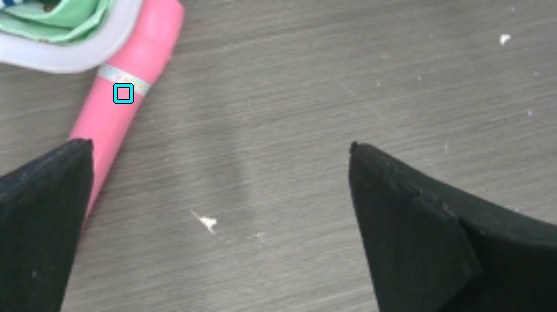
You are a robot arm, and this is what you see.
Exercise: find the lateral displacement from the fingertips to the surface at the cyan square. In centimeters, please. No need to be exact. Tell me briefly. About 7 centimetres to the left, I think.
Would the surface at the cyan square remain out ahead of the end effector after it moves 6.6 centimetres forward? Yes.
